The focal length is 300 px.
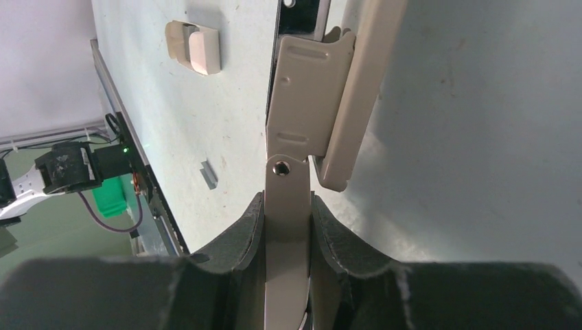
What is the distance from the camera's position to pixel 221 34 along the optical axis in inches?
8.06

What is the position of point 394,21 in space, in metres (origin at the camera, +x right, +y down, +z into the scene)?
(0.028, -0.040, 0.082)

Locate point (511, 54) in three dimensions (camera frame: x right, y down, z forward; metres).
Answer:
(0.061, -0.031, 0.082)

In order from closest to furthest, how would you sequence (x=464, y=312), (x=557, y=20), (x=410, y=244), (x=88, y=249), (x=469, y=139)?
(x=464, y=312) < (x=557, y=20) < (x=469, y=139) < (x=410, y=244) < (x=88, y=249)

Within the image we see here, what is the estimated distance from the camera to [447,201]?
0.109 metres

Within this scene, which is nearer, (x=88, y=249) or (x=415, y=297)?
(x=415, y=297)

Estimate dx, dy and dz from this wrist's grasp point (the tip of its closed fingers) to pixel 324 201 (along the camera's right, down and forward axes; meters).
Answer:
(0.019, 0.003, 0.016)

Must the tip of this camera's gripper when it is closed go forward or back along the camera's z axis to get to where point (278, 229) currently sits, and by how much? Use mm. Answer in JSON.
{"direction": "back", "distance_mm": 41}

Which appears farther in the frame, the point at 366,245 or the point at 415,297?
the point at 366,245

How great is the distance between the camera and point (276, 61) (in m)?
0.098

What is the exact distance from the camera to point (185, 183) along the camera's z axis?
37.9cm

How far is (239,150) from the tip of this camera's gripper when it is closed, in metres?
0.096

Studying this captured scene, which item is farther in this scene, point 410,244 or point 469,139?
point 410,244

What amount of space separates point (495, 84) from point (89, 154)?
0.633 m

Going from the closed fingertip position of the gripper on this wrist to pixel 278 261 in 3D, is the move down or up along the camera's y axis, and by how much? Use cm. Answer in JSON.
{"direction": "down", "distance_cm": 1.8}

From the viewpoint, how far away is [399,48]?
0.107m

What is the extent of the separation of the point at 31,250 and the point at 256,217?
2080mm

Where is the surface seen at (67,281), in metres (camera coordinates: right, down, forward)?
(-0.025, 0.013, 0.032)

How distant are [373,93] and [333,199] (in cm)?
7.8

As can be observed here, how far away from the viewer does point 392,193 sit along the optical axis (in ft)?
0.418

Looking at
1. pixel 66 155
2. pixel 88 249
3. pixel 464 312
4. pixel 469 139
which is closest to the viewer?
pixel 464 312

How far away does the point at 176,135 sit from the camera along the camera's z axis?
1.165 feet

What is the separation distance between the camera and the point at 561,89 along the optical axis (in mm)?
76

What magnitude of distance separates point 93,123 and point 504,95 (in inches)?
40.49

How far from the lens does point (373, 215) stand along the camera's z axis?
0.458 feet
